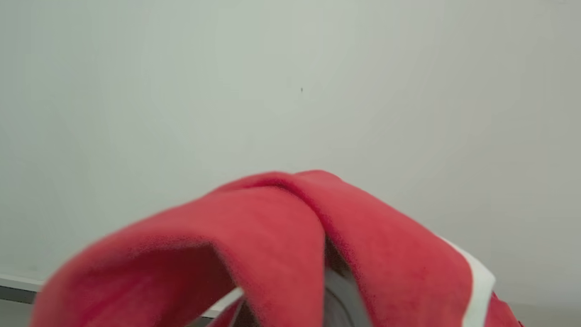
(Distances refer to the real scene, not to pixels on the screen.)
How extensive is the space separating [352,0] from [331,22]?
5.0 centimetres

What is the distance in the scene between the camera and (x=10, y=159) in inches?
28.75

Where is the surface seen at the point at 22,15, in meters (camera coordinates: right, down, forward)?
(-0.490, -0.269, 0.664)

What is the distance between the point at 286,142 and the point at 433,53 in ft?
1.026

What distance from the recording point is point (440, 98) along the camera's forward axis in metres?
0.642

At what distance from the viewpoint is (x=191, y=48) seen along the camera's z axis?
0.659 m

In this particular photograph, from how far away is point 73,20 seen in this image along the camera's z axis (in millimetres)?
661

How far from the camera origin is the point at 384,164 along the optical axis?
2.232 ft

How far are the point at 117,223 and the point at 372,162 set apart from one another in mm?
552

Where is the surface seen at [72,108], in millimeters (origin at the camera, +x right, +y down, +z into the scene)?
(-424, -105, 698)

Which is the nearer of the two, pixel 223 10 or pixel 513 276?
pixel 223 10

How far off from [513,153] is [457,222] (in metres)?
0.172

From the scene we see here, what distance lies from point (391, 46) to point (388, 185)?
259 millimetres

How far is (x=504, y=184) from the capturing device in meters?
0.667

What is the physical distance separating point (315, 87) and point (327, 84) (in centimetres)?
2.3

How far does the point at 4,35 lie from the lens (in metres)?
0.674

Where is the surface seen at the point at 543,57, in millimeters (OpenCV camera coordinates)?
(451, -192, 607)

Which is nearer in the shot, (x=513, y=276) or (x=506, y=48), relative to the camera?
(x=506, y=48)

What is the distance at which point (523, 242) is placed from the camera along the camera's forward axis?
0.694 meters

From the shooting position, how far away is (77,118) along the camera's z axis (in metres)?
0.702
